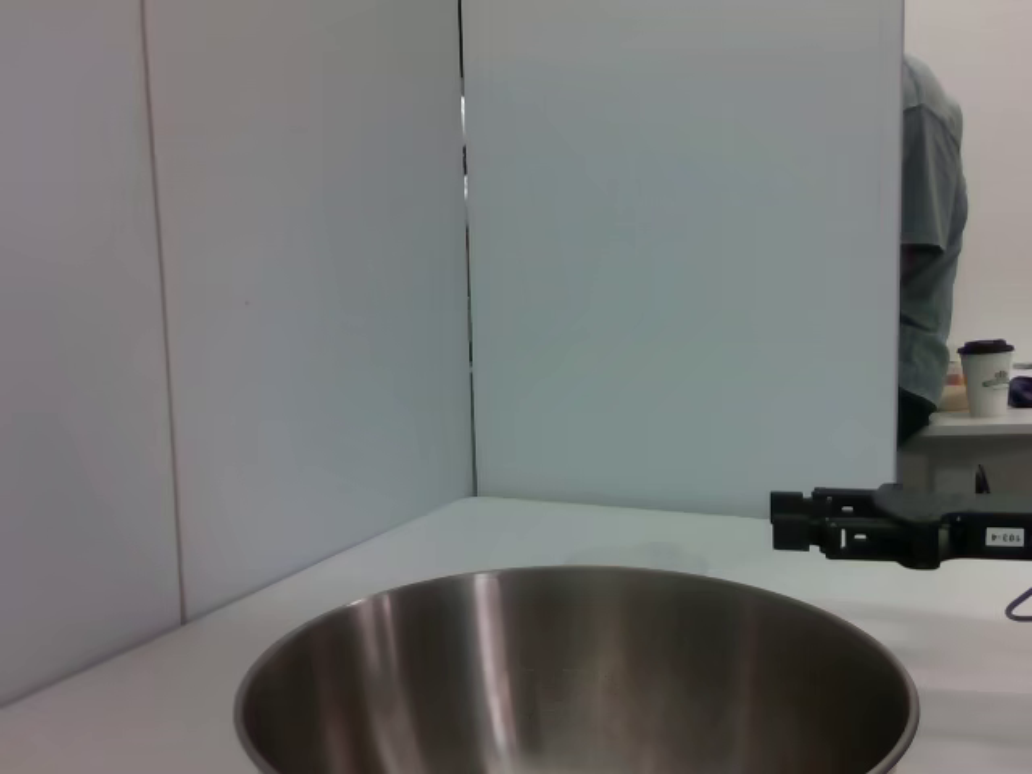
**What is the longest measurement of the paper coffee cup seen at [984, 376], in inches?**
4.7 inches

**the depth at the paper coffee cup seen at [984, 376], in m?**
1.557 metres

